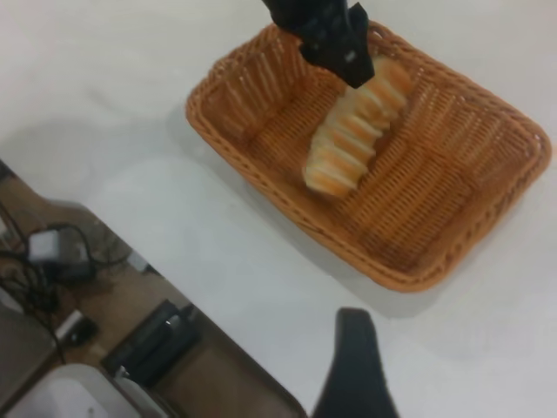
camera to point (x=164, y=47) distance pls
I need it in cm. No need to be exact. Point (x=164, y=47) sits about 65cm away.
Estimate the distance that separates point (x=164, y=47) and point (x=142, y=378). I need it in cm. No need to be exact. 90cm
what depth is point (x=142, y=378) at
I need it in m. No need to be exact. I'd estimate 1.29m.
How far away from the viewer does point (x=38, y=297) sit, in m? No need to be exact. Maybe 1.47m.
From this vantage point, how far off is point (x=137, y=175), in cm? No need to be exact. About 58cm from the camera.
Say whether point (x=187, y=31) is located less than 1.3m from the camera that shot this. Yes.
